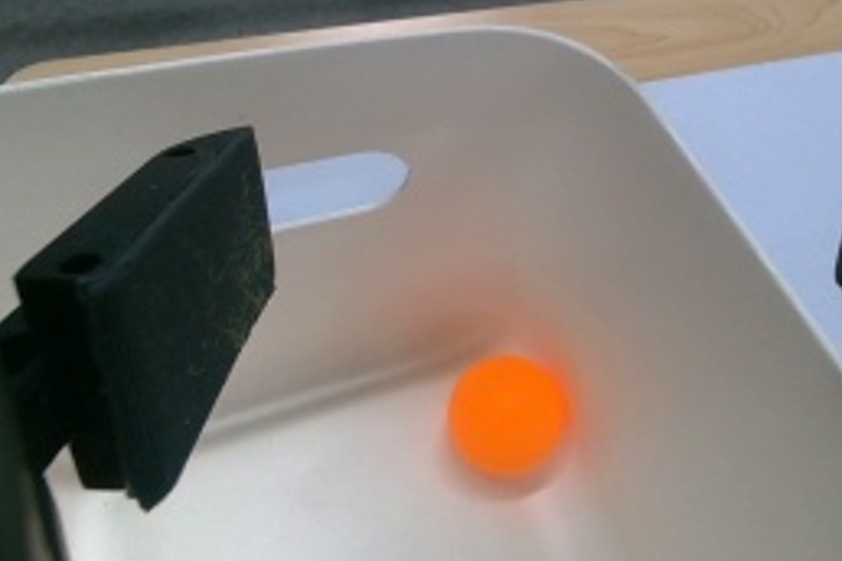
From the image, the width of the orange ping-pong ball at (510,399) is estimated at 4.0 cm.
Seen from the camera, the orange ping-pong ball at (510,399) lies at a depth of 24.1 cm.
